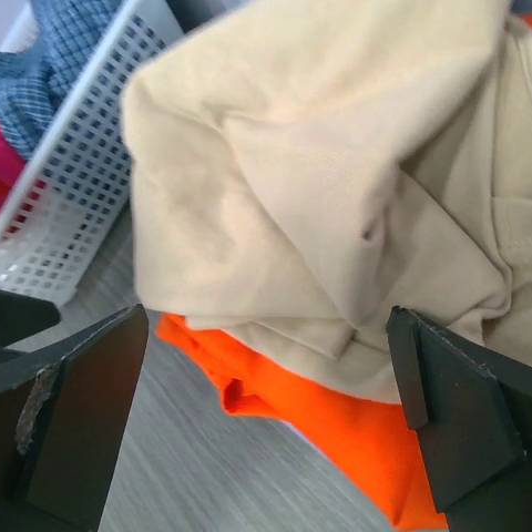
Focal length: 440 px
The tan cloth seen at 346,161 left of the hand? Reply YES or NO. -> NO
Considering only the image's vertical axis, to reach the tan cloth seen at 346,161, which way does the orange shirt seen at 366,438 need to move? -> up
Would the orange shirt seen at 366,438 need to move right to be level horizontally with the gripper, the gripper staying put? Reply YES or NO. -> NO
